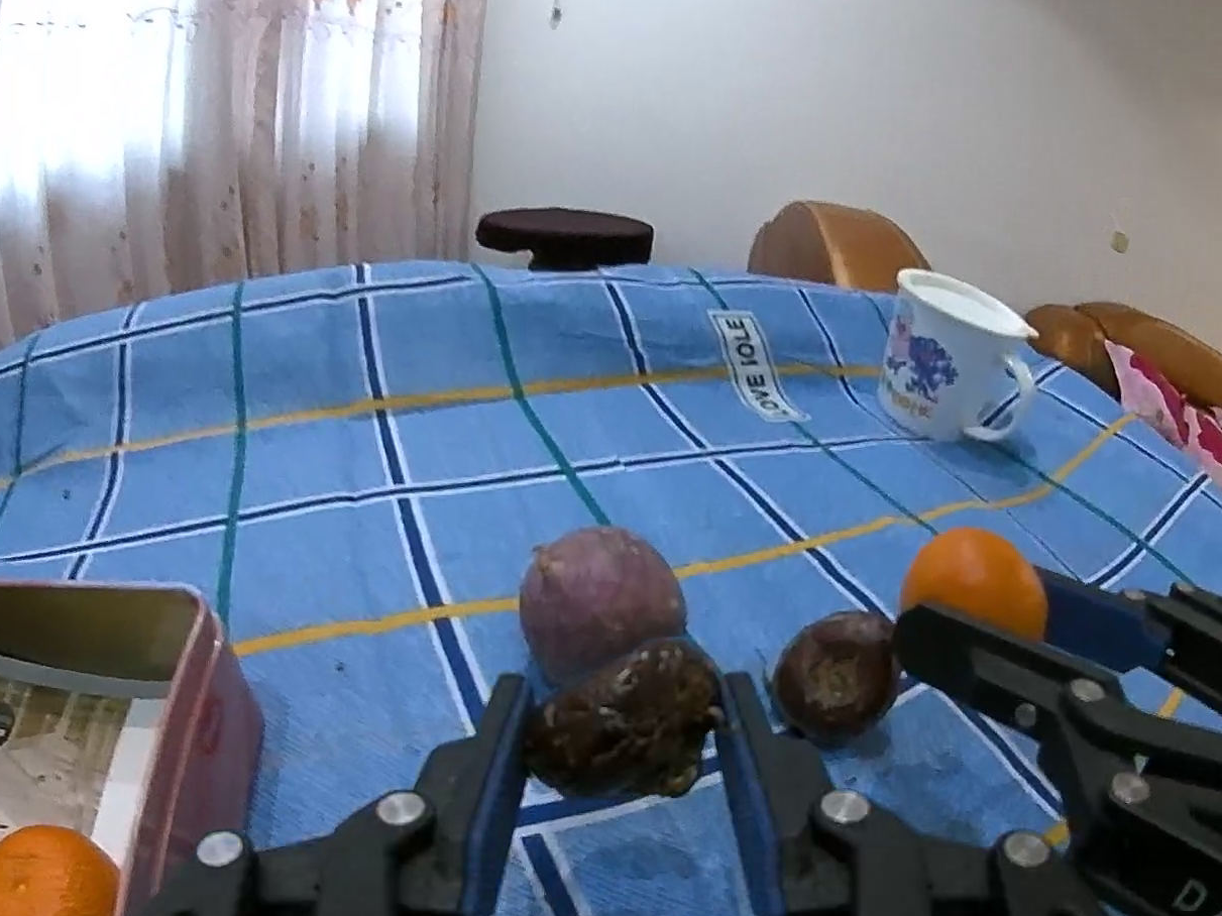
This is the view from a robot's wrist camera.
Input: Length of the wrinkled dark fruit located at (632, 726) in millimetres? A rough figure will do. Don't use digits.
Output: Thirty-four millimetres
